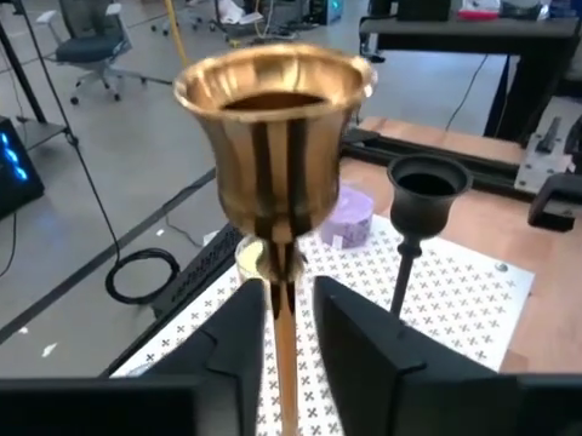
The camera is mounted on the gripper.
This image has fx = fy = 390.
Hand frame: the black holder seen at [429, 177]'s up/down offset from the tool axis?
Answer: Up by 0.016 m.
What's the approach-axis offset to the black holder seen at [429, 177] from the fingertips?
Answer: 0.066 m.
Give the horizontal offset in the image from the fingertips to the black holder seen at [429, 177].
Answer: Right by 0.067 m.
